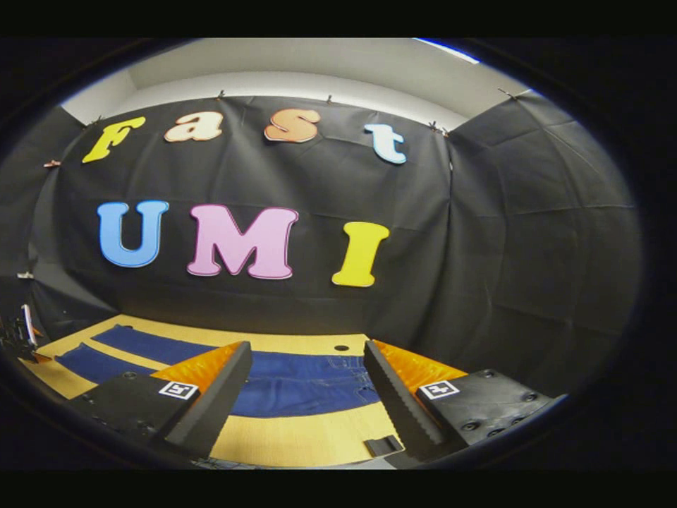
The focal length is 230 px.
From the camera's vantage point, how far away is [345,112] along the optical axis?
0.791m

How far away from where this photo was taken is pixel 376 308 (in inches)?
36.67

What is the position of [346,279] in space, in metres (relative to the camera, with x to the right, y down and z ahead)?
(0.032, 0.110, 0.848)

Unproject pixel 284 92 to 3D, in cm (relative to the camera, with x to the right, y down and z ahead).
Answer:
(-21.1, -85.9, 76.5)

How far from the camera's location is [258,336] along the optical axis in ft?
2.796

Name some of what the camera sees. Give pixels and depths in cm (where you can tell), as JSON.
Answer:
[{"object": "jeans", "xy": [291, 384], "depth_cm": 57.5}, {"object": "small black block", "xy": [383, 445]}]

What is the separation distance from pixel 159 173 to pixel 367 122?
0.867 meters

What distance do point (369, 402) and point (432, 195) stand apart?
930mm

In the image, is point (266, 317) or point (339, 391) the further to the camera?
point (266, 317)

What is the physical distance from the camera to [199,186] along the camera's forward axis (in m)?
0.637

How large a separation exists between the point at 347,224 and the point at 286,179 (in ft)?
0.936

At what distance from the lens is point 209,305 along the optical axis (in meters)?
0.730

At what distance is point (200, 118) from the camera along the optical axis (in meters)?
0.592

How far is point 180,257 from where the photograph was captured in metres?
0.659

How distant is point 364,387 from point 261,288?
53.6 centimetres

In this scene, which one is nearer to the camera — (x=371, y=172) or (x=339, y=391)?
(x=339, y=391)

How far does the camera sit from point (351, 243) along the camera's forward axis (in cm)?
83.2
